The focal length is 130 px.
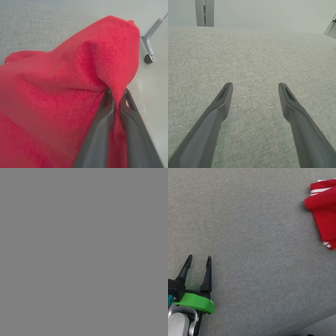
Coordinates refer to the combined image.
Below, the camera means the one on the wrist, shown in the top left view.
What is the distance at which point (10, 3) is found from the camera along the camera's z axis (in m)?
0.306

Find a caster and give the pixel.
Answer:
[147,57]

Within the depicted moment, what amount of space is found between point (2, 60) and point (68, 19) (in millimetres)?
179

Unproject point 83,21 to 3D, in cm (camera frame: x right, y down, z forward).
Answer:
(-0.1, -16.5, 34.9)

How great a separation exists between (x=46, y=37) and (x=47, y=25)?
38 millimetres

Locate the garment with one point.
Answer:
(53, 91)

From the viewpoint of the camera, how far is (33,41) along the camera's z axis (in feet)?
0.887

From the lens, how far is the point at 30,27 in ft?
0.936

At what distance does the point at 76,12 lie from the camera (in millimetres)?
354

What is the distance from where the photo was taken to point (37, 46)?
0.268 metres

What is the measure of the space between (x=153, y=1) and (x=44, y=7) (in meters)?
0.570

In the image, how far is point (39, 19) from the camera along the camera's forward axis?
0.304 metres

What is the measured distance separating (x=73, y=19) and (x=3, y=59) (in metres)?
0.188

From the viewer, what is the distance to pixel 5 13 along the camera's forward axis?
28.6 cm

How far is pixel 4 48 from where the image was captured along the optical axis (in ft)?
0.816

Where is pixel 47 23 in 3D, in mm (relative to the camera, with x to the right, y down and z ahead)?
(-77, -132, 305)
